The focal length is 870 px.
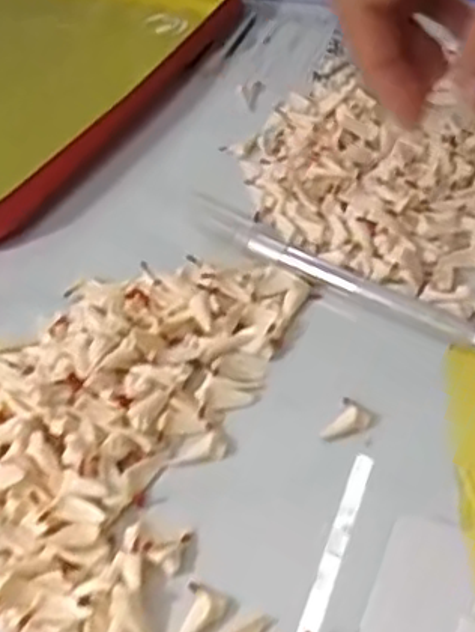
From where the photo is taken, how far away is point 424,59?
0.282 metres

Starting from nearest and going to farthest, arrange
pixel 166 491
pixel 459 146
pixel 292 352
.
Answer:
pixel 166 491
pixel 292 352
pixel 459 146

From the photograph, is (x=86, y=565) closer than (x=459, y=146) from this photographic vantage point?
Yes

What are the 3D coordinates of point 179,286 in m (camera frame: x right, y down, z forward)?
(-0.018, -0.009, 0.278)

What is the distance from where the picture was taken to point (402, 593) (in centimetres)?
21.0

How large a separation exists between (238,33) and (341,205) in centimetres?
13.5

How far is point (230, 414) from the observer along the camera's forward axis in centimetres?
25.1

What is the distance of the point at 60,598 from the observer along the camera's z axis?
0.217 meters

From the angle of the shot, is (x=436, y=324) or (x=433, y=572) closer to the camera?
(x=433, y=572)

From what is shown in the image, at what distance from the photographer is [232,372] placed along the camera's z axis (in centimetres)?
25.8

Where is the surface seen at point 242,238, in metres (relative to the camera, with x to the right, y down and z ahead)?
(0.002, -0.026, 0.290)

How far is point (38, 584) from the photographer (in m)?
0.220

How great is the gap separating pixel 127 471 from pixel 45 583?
1.31 inches

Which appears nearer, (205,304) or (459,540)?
(459,540)

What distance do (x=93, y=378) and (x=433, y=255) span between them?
0.372ft

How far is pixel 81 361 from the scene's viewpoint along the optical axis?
0.845ft

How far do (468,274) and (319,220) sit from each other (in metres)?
0.054

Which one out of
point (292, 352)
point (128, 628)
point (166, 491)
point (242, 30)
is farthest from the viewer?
point (242, 30)

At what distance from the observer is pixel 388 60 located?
0.818 feet

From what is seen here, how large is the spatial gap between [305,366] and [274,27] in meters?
0.194

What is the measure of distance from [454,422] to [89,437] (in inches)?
3.92

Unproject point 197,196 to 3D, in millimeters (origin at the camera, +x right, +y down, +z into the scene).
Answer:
(-14, -43, 309)

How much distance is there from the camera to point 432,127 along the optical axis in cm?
32.2
